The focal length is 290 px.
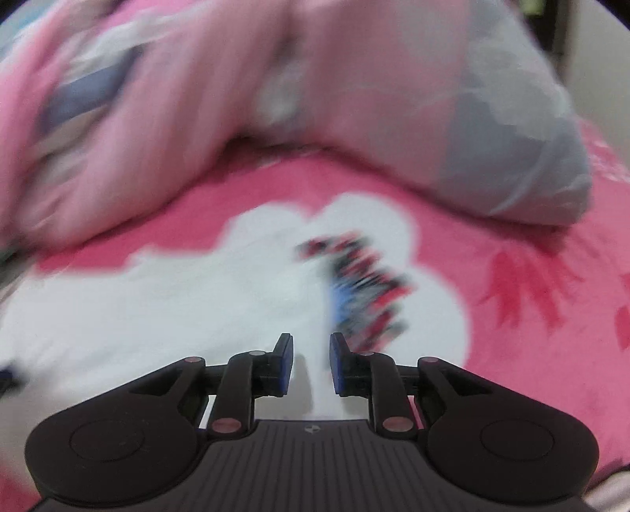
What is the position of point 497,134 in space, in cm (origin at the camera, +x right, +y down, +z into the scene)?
(14.9, -10.6, 18.5)

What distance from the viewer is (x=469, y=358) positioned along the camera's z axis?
185 millimetres

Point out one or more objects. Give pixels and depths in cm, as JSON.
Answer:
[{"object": "bed cover", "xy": [532, 275], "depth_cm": 21.2}, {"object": "white garment", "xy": [157, 306], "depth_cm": 23.2}]

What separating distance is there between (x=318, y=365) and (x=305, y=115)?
251 mm

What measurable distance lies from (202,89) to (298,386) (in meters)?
0.274

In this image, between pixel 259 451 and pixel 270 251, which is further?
pixel 270 251

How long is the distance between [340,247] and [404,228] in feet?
0.204

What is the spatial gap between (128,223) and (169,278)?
113mm

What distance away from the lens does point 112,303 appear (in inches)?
9.40

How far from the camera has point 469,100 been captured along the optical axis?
0.182 metres

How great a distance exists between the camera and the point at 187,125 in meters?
0.257

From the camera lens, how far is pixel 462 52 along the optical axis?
0.160 meters

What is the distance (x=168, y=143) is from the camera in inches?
10.40

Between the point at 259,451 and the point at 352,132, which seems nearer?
the point at 259,451

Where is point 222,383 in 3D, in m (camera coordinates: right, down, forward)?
(-0.025, 0.032, 0.074)

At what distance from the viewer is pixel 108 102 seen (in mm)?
245

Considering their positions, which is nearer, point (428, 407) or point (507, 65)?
point (428, 407)

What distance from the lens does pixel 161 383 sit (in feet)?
0.235
